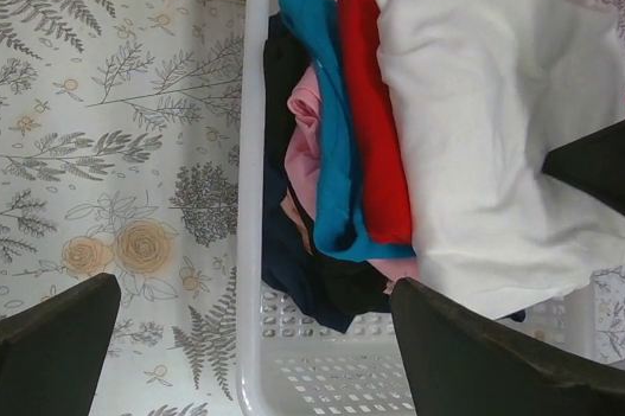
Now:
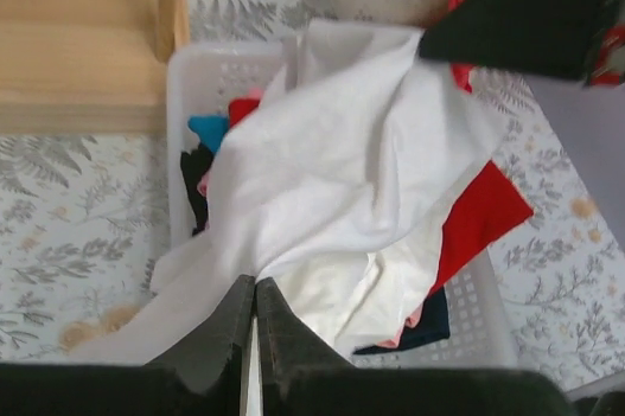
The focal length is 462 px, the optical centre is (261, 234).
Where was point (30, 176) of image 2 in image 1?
[29, 25]
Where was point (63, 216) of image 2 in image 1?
[73, 92]
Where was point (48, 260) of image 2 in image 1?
[51, 150]
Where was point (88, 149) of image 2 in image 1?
[111, 1]
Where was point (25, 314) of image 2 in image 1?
[20, 219]
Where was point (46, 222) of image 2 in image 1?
[50, 97]
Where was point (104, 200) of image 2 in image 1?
[130, 79]
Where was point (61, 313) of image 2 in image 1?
[66, 223]
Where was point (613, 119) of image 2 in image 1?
out of view
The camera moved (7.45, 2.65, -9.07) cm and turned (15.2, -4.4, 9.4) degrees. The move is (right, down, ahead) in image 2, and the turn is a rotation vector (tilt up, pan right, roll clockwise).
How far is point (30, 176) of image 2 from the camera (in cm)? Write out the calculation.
Same point in image 1: (29, 25)
Lens distortion: small
Without the rotation = (29, 25) rotated by (-15.2, 4.4, -9.4) degrees = (67, 197)
Parallax in x = 67 − 30 = 37 px
Pixels from centre = 67 − 261 = -194 px
Depth = (focal length × move right − pixels from centre × move ahead) / parallax = (462 × 7.45 − (-194) × (-9.07)) / 37 = (3441.9 − 1759.58) / 37 = 1682.32 / 37 = 45.5 cm
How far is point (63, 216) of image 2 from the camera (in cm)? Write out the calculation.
Same point in image 1: (73, 92)
Lens distortion: small
Without the rotation = (73, 92) rotated by (-15.2, 4.4, -9.4) degrees = (109, 248)
Parallax in x = 109 − 63 = 46 px
Pixels from centre = 109 − 261 = -152 px
Depth = (focal length × move right − pixels from centre × move ahead) / parallax = (462 × 7.45 − (-152) × (-9.07)) / 46 = (3441.9 − 1378.64) / 46 = 2063.26 / 46 = 44.9 cm
